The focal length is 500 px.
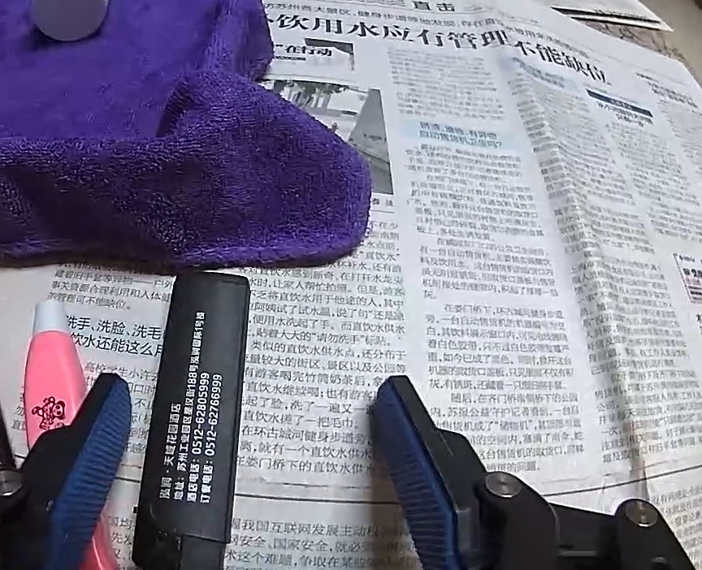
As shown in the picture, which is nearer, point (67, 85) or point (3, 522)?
point (3, 522)

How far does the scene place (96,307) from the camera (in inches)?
5.09

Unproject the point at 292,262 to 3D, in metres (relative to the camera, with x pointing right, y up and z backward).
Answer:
(-0.017, 0.007, -0.148)

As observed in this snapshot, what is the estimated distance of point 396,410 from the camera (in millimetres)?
108

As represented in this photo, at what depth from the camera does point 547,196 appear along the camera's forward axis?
181mm

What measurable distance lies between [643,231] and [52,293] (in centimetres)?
21.9

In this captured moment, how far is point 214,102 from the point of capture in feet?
0.398

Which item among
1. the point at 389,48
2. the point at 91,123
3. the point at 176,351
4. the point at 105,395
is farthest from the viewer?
the point at 389,48

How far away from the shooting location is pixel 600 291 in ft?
0.529

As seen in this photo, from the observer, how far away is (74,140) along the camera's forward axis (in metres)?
0.112

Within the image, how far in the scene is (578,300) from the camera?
15.8 cm

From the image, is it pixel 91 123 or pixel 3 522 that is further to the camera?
pixel 91 123

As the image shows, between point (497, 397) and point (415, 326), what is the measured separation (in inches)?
1.25

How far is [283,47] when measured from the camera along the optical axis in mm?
207

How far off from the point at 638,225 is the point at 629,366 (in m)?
0.068

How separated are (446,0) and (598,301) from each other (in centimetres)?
19.5

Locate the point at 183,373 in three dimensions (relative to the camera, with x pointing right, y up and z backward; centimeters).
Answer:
(-4.0, -2.2, -11.4)

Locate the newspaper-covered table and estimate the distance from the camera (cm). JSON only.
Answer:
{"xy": [609, 209], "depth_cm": 18.5}
